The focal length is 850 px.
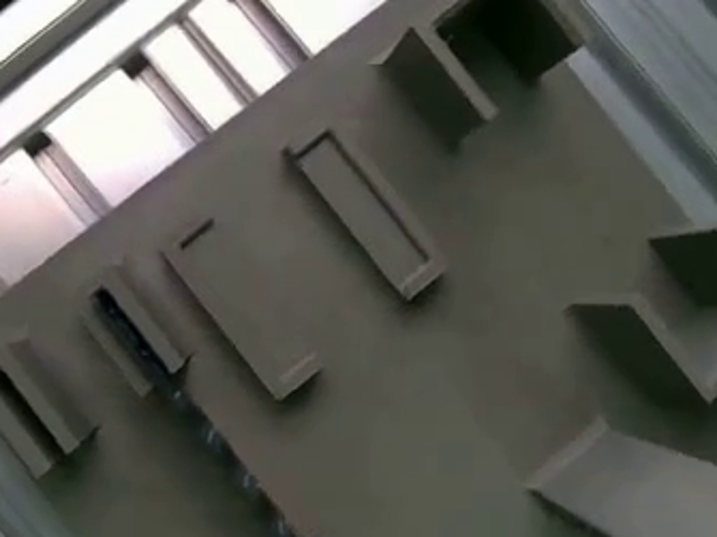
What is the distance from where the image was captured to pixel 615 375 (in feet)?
0.89

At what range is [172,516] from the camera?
0.25m

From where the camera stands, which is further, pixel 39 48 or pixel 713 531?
pixel 39 48

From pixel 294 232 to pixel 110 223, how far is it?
0.06 metres

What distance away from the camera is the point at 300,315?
256 millimetres

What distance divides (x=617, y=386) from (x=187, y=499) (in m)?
0.13

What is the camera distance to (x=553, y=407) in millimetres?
268

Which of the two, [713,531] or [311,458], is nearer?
[713,531]

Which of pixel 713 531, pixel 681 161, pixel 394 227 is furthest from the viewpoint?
pixel 681 161

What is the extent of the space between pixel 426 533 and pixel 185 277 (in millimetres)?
106

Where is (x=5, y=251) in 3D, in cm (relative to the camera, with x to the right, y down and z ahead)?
(-10.8, -0.5, 24.7)

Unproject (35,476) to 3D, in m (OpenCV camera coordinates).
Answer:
(-0.087, 0.056, 0.220)

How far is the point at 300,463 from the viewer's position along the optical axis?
0.26 m

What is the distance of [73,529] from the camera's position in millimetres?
244

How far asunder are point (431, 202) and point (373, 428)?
71mm

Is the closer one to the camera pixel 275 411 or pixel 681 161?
pixel 275 411

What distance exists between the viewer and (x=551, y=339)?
268mm

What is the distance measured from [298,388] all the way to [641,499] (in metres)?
0.10

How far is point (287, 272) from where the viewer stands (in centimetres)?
25.5

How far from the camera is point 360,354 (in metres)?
0.26

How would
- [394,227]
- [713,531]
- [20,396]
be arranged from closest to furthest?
[713,531]
[20,396]
[394,227]

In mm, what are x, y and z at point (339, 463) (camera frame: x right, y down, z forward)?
(-6, 58, 257)

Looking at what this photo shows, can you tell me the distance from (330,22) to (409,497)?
0.485 ft
